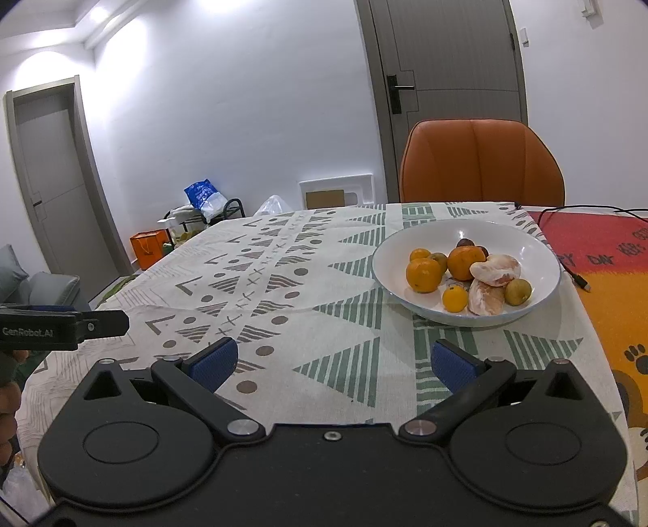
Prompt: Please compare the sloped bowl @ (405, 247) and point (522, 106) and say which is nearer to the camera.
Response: the sloped bowl @ (405, 247)

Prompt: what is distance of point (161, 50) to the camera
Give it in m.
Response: roughly 1.49 m

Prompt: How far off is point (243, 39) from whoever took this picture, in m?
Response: roughly 1.40 m

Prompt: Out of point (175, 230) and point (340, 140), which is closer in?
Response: point (340, 140)

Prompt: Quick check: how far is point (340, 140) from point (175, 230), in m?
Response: roughly 1.33 m

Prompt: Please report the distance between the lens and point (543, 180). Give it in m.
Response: roughly 0.63 m

